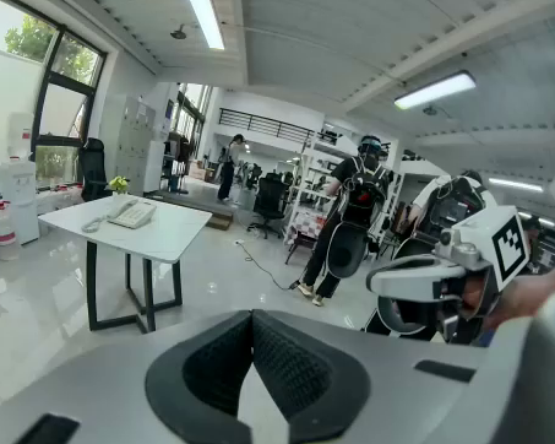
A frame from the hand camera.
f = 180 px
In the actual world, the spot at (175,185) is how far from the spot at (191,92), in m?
3.04 m

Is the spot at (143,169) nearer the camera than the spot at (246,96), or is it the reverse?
the spot at (143,169)

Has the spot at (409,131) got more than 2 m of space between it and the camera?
yep

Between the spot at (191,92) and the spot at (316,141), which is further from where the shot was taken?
the spot at (191,92)

